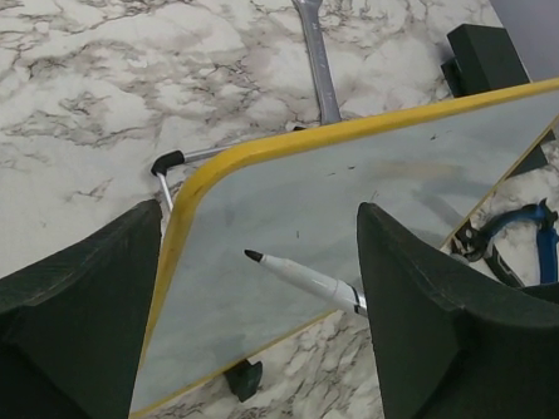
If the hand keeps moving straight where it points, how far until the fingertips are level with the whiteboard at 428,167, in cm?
7 centimeters
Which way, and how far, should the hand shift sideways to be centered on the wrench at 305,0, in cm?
3 centimeters to the right
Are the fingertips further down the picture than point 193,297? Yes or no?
no
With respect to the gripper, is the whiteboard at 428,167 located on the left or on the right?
right
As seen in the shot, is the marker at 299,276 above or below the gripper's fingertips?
below
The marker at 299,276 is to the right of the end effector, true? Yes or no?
yes
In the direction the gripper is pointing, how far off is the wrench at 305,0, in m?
0.37 meters
